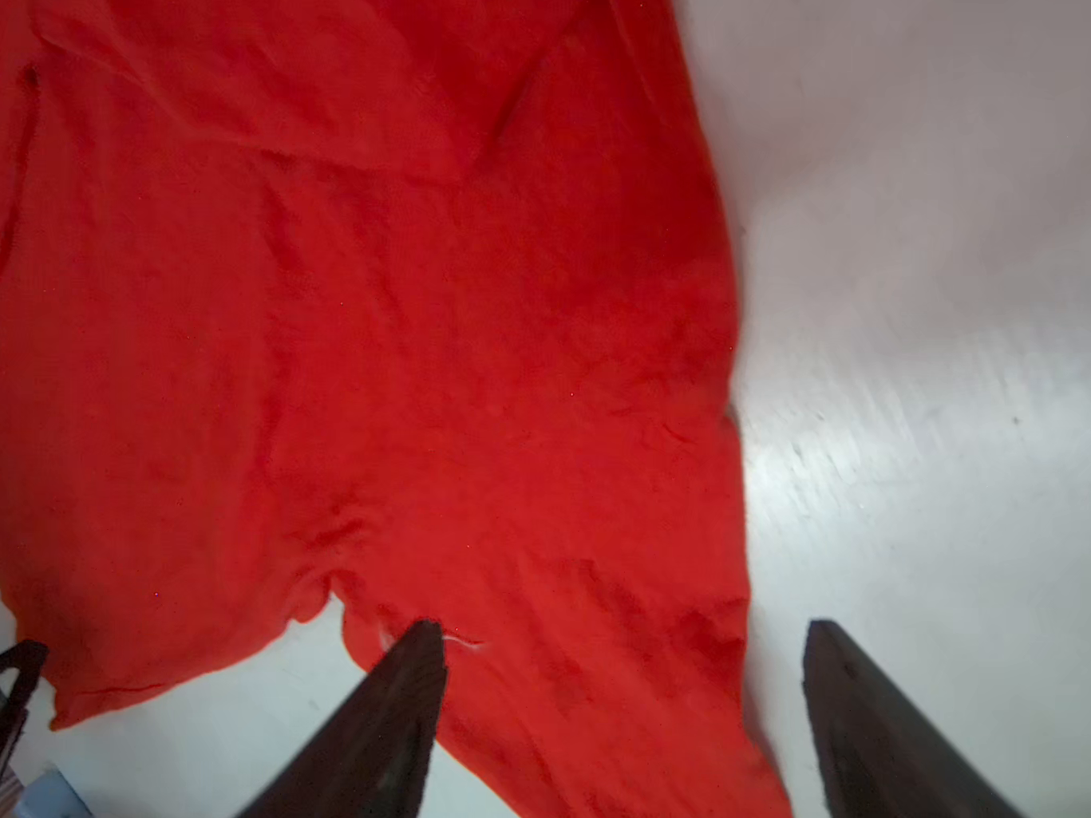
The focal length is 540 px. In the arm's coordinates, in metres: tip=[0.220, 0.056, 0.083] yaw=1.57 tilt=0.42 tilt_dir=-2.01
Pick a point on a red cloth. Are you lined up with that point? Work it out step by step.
Red cloth: pixel (308, 294)
Where the gripper would land: (708, 452)
Offset right in the image ≈ -0.149 m
Offset up in the image ≈ 0.036 m
Image right, in the arm's axes = (cos(yaw), sin(yaw)) = (cos(1.57), sin(1.57)) = (0.001, 1.000)
Image up, in the arm's axes = (-sin(yaw), cos(yaw)) = (-1.000, 0.001)
Move = offset right × image right + offset up × image up = -0.149 × (0.001, 1.000) + 0.036 × (-1.000, 0.001) = (-0.036, -0.149) m
Target = tip + move = (0.220, 0.056) + (-0.036, -0.149) = (0.184, -0.093) m
Length of the move = √((-0.036)² + (-0.149)²) = 0.153 m
Lined up (within 0.02 m)? 0.153 ≥ 0.02, so no
